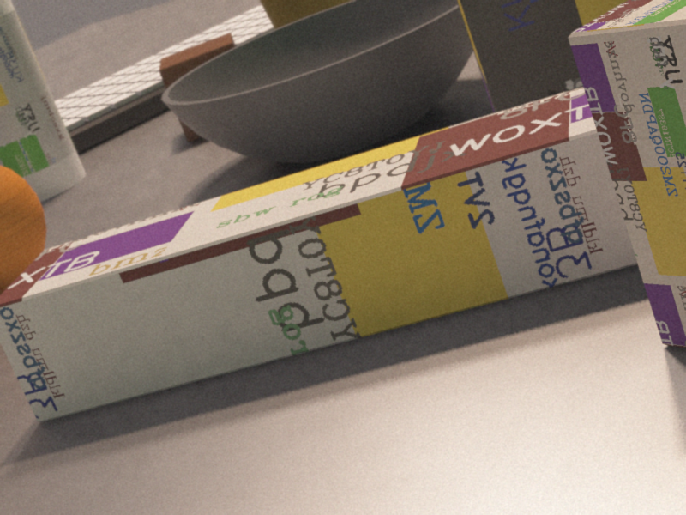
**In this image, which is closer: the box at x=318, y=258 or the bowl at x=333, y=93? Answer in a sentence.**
Comparing the box at x=318, y=258 and the bowl at x=333, y=93, the smaller distance from the camera belongs to the box.

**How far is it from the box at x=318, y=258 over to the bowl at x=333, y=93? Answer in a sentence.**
The estimated distance from the bowl at x=333, y=93 to the box at x=318, y=258 is 171 mm.

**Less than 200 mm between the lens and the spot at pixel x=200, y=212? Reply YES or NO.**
NO

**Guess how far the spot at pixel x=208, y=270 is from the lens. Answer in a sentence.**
The spot at pixel x=208, y=270 lies at roughly 382 mm from the camera.

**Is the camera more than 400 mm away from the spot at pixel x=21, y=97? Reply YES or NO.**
YES

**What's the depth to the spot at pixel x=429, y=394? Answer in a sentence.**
The spot at pixel x=429, y=394 sits 334 mm from the camera.

